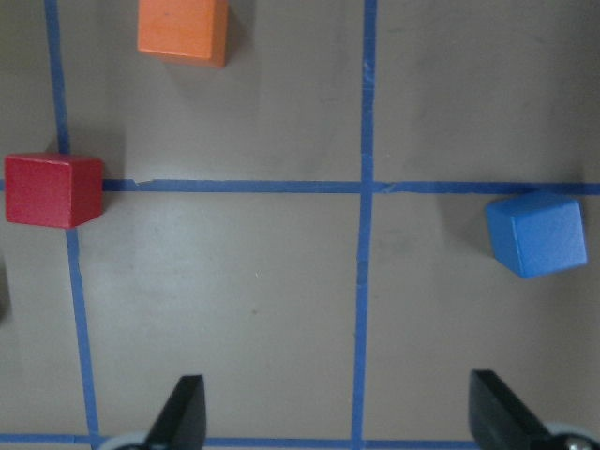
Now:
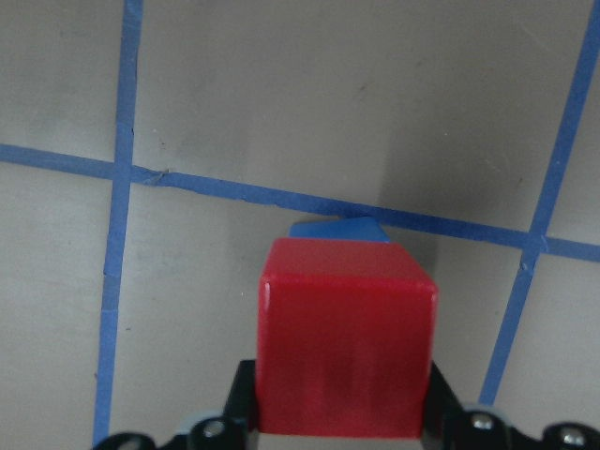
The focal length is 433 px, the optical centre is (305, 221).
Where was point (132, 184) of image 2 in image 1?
[373, 194]
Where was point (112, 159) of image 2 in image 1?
[359, 179]
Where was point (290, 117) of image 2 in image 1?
[479, 131]
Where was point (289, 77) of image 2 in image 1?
[476, 105]
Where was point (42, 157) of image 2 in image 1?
[312, 185]
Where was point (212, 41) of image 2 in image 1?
[423, 90]
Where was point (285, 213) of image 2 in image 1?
[480, 197]
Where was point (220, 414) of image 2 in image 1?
on the gripper
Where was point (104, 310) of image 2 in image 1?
[358, 286]
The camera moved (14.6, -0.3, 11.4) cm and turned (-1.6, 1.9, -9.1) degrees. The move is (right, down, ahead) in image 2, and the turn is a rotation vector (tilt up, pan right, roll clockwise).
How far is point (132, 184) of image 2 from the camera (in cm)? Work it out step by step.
In image 1: (373, 194)
Lens distortion: small
With the camera's turn undone = (373, 194) rotated by (1.6, -1.9, 9.1) degrees = (363, 192)
Parallax in x = 363 - 132 = 231 px
Pixels from centre = 363 - 305 = 58 px
Depth = (focal length * move right - pixels from centre * move ahead) / parallax = (433 * 14.6 - 58 * 11.4) / 231 = (6321.8 - 661.2) / 231 = 5660.6 / 231 = 24.5 cm
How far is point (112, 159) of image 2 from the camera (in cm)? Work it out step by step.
In image 1: (359, 179)
Lens distortion: small
With the camera's turn undone = (359, 179) rotated by (1.6, -1.9, 9.1) degrees = (352, 175)
Parallax in x = 352 - 112 = 240 px
Pixels from centre = 352 - 305 = 47 px
Depth = (focal length * move right - pixels from centre * move ahead) / parallax = (433 * 14.6 - 47 * 11.4) / 240 = (6321.8 - 535.8) / 240 = 5786 / 240 = 24.1 cm
